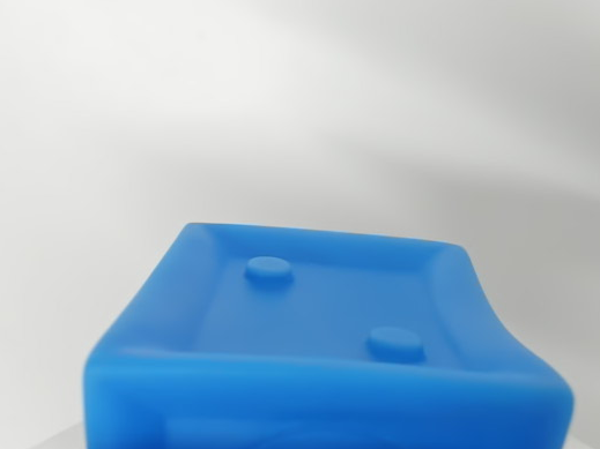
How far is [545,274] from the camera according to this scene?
0.22 meters

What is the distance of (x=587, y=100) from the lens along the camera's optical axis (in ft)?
0.67

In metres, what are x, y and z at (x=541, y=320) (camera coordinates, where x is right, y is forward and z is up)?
(0.095, 0.227, -0.038)

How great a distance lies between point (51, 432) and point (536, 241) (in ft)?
0.70

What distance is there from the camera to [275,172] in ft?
0.71

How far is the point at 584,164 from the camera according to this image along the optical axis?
21.0 centimetres

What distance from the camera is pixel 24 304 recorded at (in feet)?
0.78

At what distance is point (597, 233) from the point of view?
0.22 meters

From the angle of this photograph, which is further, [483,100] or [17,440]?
[17,440]

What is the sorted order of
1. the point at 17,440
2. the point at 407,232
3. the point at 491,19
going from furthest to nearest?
the point at 17,440 → the point at 407,232 → the point at 491,19

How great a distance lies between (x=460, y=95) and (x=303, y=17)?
0.201 ft

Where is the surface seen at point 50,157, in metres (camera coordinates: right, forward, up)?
(-0.091, 0.220, 0.024)

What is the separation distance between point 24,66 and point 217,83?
0.07 metres

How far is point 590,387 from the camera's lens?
0.23 m

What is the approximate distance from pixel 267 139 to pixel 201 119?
0.02 metres

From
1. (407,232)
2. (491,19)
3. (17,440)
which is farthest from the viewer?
(17,440)

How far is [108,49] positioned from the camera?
0.21 m

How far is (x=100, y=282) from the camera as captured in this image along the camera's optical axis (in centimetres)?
23.2

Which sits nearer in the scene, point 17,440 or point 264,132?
point 264,132

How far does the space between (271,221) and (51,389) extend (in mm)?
116

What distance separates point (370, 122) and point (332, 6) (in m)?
0.04

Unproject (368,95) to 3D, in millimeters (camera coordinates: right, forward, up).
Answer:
(24, 208, 46)

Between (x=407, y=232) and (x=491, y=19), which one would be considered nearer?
(x=491, y=19)
